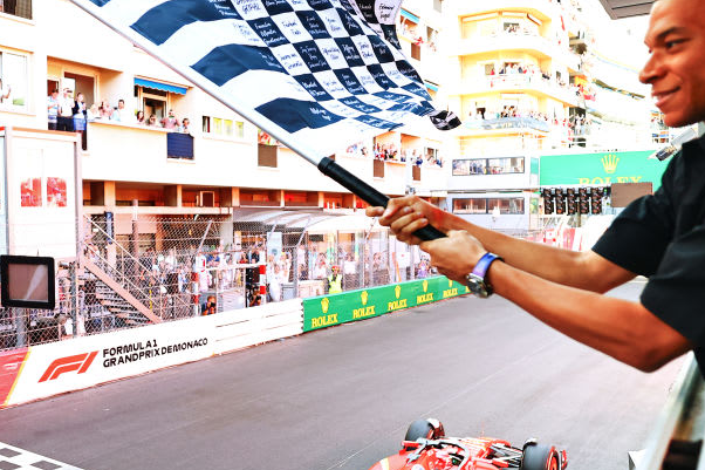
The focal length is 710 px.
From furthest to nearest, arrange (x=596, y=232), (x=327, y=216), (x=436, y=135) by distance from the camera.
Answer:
(x=436, y=135)
(x=596, y=232)
(x=327, y=216)

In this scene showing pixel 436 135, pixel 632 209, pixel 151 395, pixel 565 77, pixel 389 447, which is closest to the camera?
pixel 632 209

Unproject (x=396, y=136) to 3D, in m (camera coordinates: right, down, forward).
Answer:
(2.15, -4.81, 35.45)

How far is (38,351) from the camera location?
11.1m

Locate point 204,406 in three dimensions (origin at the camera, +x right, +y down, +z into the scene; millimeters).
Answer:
(-2280, 2635, 10716)

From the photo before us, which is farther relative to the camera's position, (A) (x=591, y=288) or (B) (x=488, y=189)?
(B) (x=488, y=189)

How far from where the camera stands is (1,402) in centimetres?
1048

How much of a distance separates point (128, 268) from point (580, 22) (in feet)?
186

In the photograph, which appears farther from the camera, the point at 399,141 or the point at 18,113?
the point at 399,141

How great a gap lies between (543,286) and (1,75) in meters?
17.9

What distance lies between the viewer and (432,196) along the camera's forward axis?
3843 centimetres

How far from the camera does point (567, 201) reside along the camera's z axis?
105ft

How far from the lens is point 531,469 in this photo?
23.0 ft

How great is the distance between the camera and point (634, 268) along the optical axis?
1.90m

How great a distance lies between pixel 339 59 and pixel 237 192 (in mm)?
20678

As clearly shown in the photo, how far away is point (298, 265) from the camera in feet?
60.1

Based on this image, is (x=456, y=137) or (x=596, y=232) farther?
(x=456, y=137)

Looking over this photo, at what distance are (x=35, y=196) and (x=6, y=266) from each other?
4098mm

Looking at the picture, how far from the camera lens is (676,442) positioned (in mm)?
1203

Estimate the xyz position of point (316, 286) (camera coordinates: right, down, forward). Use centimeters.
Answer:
(-98, 142, 1926)

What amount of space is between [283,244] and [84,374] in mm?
8196

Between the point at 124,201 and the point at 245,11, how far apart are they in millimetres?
17975

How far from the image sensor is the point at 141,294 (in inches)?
549
